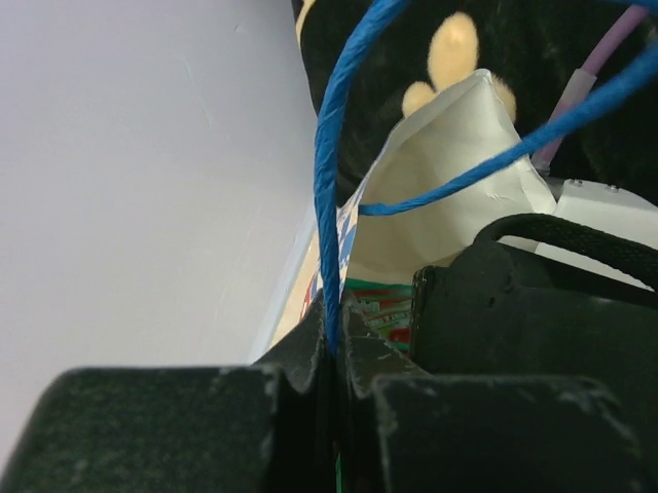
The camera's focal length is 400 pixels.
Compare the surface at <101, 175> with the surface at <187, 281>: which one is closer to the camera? The surface at <101, 175>
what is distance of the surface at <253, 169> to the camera Around 59.6 cm
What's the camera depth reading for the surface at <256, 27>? Around 54.5 cm
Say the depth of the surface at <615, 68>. Around 18.9 cm
